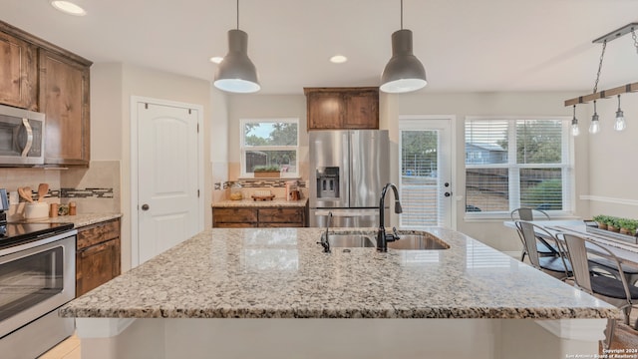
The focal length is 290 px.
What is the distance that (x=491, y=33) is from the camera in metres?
2.43

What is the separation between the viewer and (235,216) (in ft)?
11.9

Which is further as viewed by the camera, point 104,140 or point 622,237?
point 104,140

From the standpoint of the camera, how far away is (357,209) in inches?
139

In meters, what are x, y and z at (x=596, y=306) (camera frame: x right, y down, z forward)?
(0.83, 0.38, 0.88)

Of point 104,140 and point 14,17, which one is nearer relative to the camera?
point 14,17

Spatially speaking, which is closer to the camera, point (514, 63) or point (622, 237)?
point (622, 237)

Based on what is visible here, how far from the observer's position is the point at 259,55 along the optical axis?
2.86 m

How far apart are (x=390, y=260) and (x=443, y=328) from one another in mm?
330

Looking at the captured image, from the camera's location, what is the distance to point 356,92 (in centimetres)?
391

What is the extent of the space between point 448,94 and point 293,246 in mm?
3709

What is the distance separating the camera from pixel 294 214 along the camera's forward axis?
144 inches

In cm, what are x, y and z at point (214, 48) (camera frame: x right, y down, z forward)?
(-95, -120, 268)

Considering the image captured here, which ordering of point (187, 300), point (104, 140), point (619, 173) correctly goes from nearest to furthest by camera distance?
point (187, 300)
point (104, 140)
point (619, 173)

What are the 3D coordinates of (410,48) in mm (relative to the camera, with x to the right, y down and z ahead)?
(519, -746, 1668)

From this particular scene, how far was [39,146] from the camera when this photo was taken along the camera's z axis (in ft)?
7.98

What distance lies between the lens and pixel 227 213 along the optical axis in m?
3.64

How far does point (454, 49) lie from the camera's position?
2.75m

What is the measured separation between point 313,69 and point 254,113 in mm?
1431

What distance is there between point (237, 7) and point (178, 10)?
1.42ft

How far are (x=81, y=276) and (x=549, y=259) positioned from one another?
4.32m

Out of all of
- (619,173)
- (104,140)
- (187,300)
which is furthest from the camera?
(619,173)

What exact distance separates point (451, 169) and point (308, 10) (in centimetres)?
315
